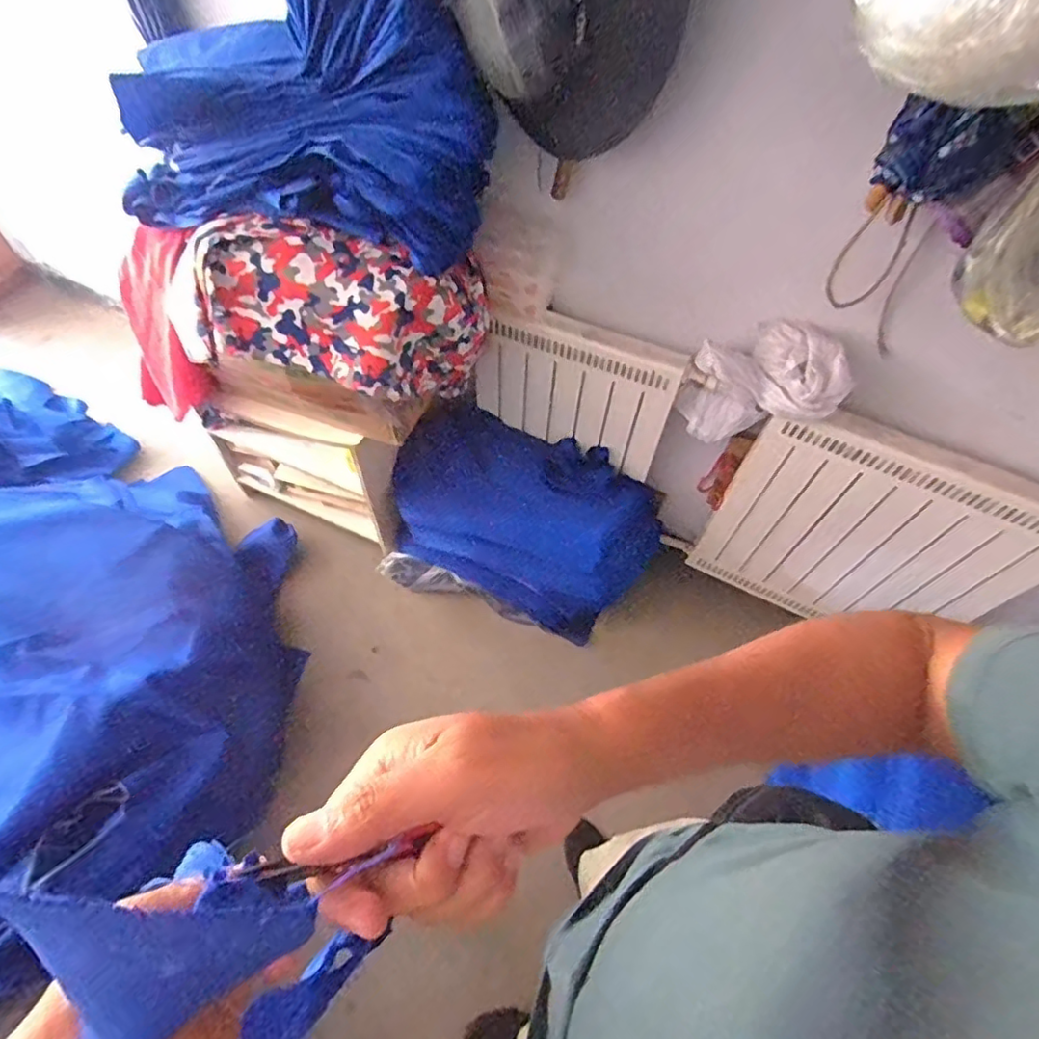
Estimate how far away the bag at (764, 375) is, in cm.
111.8
